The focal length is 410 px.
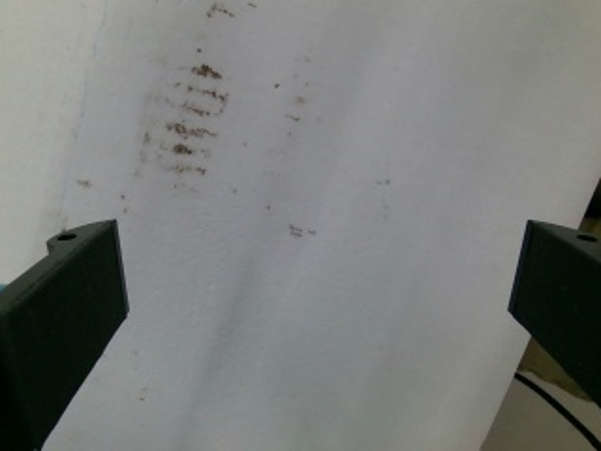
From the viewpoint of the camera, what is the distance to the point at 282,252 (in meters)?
0.242

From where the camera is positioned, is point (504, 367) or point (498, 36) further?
point (504, 367)

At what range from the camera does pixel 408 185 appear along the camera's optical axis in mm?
239

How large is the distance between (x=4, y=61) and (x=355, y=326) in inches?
9.87

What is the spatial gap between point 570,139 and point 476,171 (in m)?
0.057

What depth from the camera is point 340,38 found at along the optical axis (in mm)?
223

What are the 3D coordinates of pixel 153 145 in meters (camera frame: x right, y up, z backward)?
(-0.084, 0.045, -0.227)

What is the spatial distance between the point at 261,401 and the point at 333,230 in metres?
0.118

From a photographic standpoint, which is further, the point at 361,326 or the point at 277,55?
the point at 361,326

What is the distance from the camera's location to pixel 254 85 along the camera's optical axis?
0.225 metres

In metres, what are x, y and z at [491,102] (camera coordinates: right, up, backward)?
(0.107, 0.069, -0.234)

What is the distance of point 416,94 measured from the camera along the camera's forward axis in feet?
0.756

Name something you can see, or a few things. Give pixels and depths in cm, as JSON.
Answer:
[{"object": "white sheet", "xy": [335, 282], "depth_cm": 24.7}, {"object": "brown smudges", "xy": [181, 128], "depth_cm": 22.7}]

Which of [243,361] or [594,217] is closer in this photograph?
[243,361]

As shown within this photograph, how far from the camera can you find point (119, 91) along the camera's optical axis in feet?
0.726

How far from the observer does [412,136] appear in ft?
0.768

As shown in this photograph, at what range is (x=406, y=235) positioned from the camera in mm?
244

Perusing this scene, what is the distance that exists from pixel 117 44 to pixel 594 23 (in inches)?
10.34
